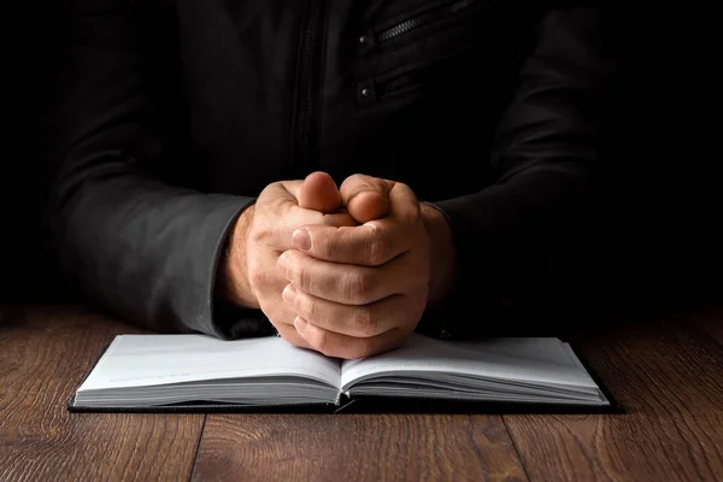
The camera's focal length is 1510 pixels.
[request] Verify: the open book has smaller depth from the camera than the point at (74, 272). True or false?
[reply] true
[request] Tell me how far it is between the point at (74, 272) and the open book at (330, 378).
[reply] 11 inches
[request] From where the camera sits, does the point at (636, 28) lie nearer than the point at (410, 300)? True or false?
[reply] false
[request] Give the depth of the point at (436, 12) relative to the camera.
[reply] 42 inches
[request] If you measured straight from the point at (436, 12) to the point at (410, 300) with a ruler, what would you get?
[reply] 11 inches
